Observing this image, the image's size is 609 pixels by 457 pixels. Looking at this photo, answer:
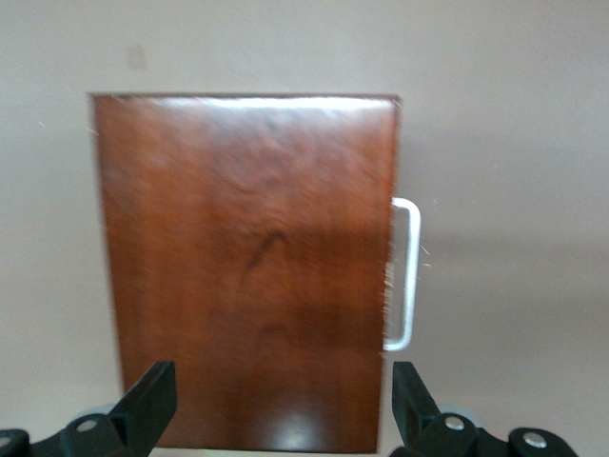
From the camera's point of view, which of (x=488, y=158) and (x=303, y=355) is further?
(x=488, y=158)

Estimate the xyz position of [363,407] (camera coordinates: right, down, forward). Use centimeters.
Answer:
(5.5, 17.0, 35.7)

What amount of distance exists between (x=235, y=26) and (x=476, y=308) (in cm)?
52.5

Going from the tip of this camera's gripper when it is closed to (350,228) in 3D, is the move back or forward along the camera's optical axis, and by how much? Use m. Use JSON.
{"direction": "forward", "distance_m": 0.155}

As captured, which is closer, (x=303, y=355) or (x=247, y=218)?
(x=247, y=218)

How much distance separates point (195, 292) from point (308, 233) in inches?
4.63

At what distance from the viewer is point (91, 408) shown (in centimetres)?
60.8

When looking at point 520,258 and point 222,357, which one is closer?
point 222,357

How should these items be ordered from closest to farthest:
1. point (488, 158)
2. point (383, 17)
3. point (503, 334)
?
point (383, 17), point (488, 158), point (503, 334)

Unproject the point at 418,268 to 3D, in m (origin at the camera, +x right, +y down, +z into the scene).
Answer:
(0.163, 0.053, 0.541)

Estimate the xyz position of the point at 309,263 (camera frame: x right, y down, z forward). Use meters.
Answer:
(0.002, 0.027, 0.327)

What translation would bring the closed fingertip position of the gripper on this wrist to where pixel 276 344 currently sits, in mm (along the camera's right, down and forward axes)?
(-19, 42, 181)

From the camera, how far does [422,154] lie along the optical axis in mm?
508

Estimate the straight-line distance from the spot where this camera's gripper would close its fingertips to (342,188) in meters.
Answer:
0.183

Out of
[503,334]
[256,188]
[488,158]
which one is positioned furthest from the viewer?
[503,334]

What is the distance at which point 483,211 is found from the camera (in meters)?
0.521

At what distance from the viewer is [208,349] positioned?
349 millimetres

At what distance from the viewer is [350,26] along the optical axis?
18.76 inches

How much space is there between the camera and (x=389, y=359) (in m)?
0.574

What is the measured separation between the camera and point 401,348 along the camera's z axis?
0.567 metres

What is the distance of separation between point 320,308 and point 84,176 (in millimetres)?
415

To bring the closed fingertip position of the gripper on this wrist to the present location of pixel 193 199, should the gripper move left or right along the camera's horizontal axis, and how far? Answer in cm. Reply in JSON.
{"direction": "left", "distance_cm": 8.8}

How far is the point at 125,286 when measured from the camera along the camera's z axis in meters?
0.338

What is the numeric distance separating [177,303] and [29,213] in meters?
0.369

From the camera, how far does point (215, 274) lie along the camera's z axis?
33.2 cm

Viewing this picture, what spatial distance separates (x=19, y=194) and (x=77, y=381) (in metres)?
0.309

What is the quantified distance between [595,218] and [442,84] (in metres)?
0.291
